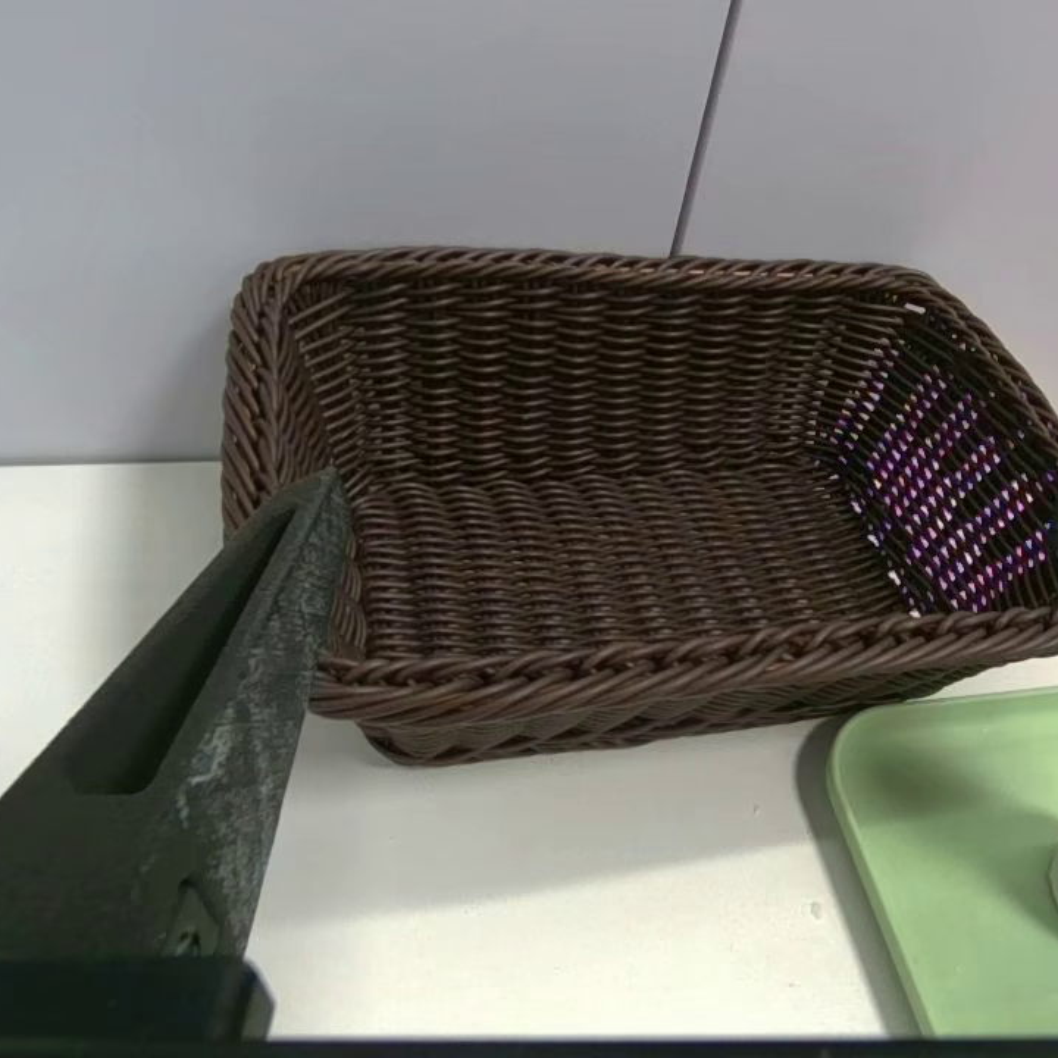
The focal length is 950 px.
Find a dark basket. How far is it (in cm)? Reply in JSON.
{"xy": [625, 485], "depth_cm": 43.4}
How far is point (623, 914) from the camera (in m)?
0.306
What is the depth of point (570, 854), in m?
0.318
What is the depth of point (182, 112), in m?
0.307
